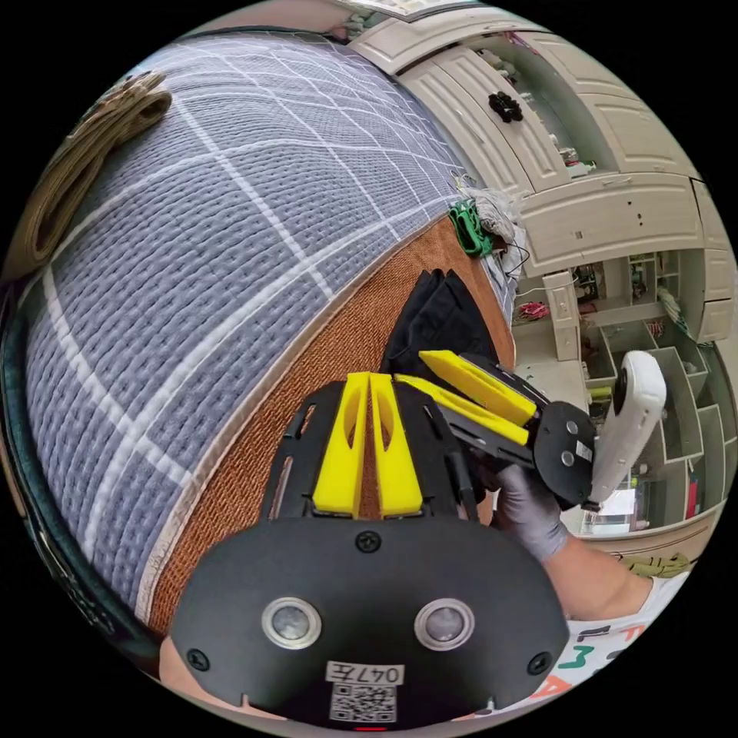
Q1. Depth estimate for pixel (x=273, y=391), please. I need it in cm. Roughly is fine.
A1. 18 cm

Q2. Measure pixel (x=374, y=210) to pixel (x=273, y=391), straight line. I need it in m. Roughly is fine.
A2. 0.37 m

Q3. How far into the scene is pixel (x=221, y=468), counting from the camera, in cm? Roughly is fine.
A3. 14 cm

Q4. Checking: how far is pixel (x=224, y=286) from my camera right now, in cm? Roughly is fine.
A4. 16 cm

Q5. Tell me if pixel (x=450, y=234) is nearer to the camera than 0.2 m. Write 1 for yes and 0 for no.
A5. 0

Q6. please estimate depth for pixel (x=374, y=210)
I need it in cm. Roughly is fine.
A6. 34 cm

